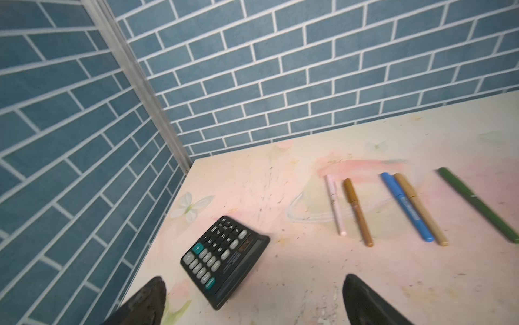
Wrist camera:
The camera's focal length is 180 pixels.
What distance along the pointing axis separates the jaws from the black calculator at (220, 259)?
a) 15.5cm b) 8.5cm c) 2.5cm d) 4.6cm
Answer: a)
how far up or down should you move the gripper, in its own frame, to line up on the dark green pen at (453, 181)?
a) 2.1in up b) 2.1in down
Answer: b)
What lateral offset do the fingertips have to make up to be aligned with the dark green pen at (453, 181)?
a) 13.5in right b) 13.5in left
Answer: a)
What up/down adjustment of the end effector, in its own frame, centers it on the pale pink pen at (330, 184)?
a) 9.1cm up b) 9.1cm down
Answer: b)
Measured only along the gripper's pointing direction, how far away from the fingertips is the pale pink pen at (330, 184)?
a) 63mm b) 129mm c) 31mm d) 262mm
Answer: d)
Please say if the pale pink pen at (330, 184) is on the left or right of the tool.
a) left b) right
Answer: b)
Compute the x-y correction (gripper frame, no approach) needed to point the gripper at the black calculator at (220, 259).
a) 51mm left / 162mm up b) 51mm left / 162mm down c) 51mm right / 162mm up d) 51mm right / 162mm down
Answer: b)
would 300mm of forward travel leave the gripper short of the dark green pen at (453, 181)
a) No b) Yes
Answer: a)
